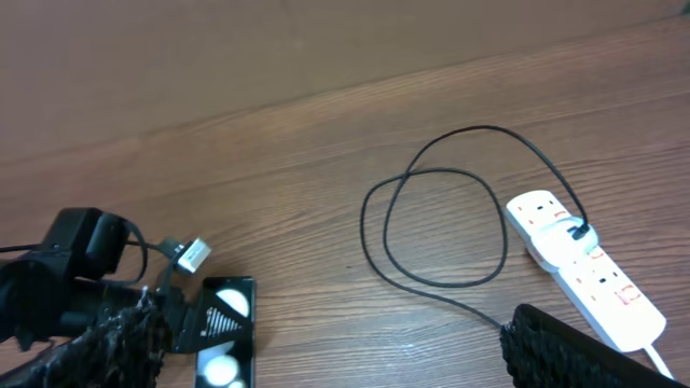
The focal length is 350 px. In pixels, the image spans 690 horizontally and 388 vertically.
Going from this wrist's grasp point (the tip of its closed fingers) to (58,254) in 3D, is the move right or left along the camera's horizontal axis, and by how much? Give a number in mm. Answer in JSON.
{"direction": "left", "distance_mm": 276}

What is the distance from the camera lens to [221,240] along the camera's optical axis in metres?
0.559

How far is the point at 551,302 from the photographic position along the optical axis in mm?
423

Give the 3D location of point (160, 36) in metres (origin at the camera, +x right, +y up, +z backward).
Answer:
(-0.293, 0.252, -0.559)

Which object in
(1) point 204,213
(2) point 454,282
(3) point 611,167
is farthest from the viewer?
(1) point 204,213

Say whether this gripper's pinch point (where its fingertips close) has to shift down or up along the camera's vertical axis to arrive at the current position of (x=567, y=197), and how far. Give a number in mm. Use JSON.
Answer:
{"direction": "up", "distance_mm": 28}

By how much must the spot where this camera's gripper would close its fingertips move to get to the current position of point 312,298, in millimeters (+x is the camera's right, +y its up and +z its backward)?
(-41, -110, -389)

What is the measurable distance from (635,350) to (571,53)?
48.3cm

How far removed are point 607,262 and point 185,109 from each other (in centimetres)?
72.6

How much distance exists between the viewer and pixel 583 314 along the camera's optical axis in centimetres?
40.3

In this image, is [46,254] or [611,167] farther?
[611,167]

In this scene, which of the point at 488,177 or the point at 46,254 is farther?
the point at 488,177

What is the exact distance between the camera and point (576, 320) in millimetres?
408

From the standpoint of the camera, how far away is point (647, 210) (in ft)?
1.485

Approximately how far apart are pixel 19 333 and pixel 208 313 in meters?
0.159

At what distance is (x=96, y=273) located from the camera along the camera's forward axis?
14.32 inches

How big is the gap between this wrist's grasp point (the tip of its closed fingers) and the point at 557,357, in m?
0.051

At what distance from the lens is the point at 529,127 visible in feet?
1.808

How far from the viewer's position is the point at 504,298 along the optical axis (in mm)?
436

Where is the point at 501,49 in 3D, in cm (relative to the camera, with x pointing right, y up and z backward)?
(29.3, 26.3, -63.7)

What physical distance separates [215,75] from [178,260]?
14.39 inches

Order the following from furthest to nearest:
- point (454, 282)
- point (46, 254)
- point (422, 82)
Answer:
point (422, 82) > point (454, 282) > point (46, 254)

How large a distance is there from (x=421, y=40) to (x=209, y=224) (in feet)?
1.572

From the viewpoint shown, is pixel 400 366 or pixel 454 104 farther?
pixel 454 104

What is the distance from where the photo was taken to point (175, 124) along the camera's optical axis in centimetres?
71.7

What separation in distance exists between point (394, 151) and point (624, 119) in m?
0.350

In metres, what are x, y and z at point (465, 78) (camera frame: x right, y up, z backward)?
(0.222, 0.206, -0.628)
